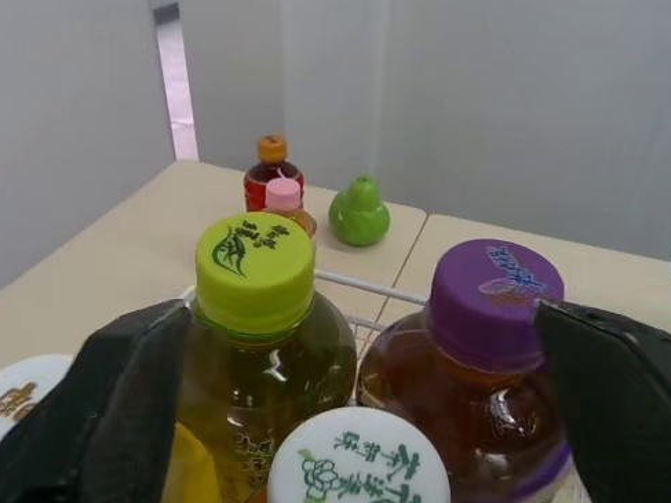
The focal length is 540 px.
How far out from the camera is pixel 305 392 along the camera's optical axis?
0.529ft

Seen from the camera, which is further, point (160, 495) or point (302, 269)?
point (302, 269)

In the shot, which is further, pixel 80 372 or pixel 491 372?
pixel 491 372

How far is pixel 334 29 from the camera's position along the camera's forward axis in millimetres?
830

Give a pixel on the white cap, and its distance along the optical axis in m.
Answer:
(357, 484), 0.082 m

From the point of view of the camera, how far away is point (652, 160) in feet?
2.73

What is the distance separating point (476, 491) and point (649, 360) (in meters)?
0.09

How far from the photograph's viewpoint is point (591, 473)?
82 millimetres

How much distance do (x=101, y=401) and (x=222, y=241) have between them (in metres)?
0.09

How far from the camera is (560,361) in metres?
0.09

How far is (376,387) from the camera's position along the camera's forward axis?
16.5 cm

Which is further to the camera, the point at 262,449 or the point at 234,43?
the point at 234,43

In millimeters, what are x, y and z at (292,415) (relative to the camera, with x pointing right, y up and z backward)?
(-13, -49, -160)

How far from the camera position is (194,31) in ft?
2.71

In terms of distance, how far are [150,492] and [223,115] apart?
86.1cm

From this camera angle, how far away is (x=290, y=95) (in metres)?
0.83

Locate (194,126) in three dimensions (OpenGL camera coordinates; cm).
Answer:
(-23.9, 21.2, -91.7)

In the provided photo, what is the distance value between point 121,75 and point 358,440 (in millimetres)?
887
